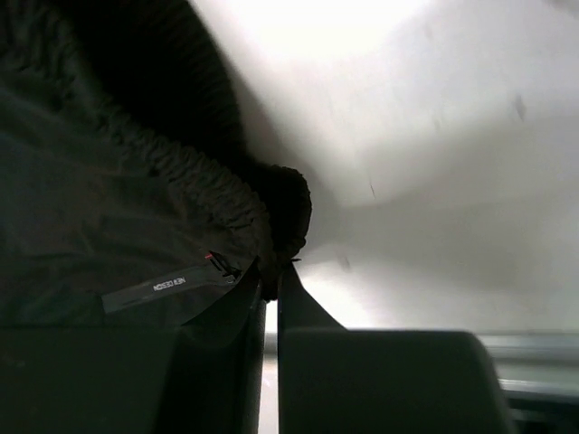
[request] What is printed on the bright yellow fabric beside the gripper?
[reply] The fabric is dark, not bright yellow.
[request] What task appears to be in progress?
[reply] Gripping or handling a dark fabric item.
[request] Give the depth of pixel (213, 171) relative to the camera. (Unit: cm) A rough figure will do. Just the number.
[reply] 15
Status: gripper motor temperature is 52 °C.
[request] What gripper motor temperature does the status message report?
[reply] The reported gripper motor temperature is 52 °C.
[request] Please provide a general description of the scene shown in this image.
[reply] A dark fabric item with a thick, ribbed or ruffled edge lies on a pale surface, and part of it sits at the tips of a dark gripper. A small strip with printed lettering is visible on the fabric near a bit of red. The lighting is uneven, leaving the fabric in shadow while the pale surface is bright in places.
